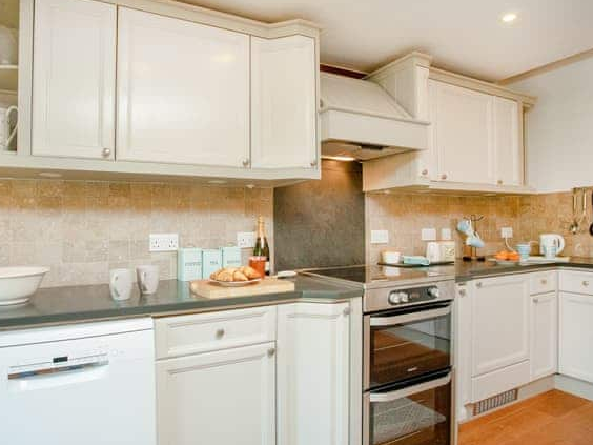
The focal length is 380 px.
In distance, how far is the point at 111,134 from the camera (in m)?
1.62

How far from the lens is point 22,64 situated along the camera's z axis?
58.6 inches

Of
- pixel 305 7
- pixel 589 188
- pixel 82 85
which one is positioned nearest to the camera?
pixel 82 85

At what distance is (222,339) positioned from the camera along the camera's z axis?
1553 millimetres

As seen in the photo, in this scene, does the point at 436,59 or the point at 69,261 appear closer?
the point at 69,261

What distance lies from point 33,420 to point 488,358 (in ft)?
7.71

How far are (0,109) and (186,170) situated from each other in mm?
738

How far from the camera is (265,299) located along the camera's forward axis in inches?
64.1

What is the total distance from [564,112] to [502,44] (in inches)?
43.9

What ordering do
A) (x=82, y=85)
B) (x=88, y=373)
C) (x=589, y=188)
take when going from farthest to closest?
1. (x=589, y=188)
2. (x=82, y=85)
3. (x=88, y=373)

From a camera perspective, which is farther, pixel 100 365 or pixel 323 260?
pixel 323 260

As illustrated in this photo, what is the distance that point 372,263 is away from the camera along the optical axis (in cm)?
267

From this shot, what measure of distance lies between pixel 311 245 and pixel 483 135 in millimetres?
1532

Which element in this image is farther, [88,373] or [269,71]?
[269,71]

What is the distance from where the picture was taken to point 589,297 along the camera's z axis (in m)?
2.55

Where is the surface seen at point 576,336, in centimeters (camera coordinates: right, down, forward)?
(192, 78, 262)

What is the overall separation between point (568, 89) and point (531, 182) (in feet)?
2.50

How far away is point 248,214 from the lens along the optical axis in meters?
2.25

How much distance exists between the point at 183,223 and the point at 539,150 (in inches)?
118

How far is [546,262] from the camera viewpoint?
271 cm

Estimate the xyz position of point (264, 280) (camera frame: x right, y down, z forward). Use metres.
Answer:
(-0.16, 0.28, 1.87)

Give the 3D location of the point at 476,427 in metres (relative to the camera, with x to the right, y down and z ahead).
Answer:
(1.08, 1.24, 2.29)

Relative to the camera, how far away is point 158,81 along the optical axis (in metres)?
1.72
